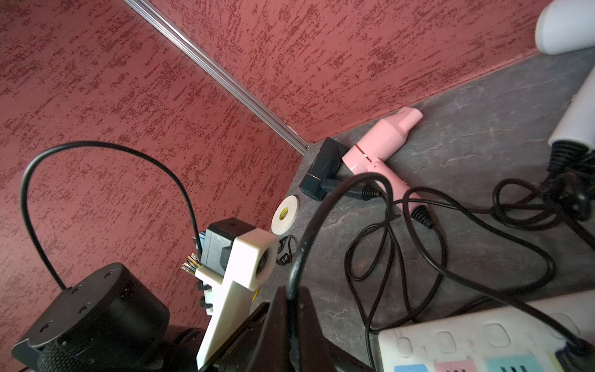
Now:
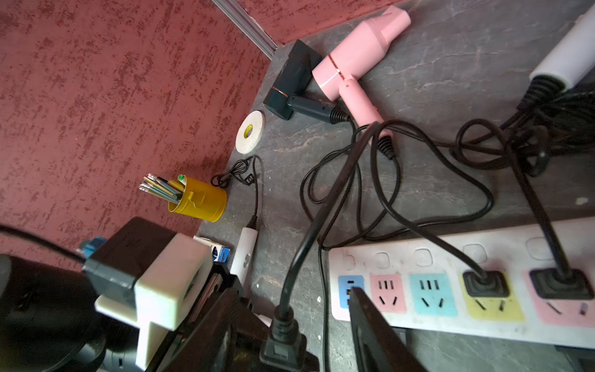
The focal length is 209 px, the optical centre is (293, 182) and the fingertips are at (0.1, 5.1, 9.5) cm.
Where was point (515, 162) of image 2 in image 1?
[561, 211]
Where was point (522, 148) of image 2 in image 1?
[563, 198]
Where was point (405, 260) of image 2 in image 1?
[474, 341]
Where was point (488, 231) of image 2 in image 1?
[568, 295]
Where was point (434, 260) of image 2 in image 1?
[512, 338]
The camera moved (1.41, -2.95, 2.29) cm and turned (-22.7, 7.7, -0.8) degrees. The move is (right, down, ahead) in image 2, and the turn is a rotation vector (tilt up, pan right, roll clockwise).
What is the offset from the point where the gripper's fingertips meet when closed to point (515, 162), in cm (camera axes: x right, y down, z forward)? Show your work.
Same point in image 1: (561, 211)
Lens distortion: small, but non-square pixels can throw off triangulation
Depth ~ 15.2 cm
Right of the camera ~ 16.2 cm
Down from the camera ~ -1.3 cm
Offset = (right, down, depth) - fingertips = (16.2, -1.3, 15.2) - (0.1, 5.1, 9.5) = (16.1, -6.4, 5.7) cm
Would closing now pinch that exact spot? no
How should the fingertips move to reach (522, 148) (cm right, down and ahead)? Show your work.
Same point in image 1: (563, 198)
Lens distortion: small, but non-square pixels can throw off triangulation
Depth ~ 15.5 cm
Right of the camera ~ 17.1 cm
Down from the camera ~ -2.4 cm
Offset = (right, down, depth) - fingertips = (17.1, -2.4, 15.5) - (0.1, 5.1, 9.5) = (17.0, -7.5, 6.0) cm
Would closing now pinch that exact spot? no
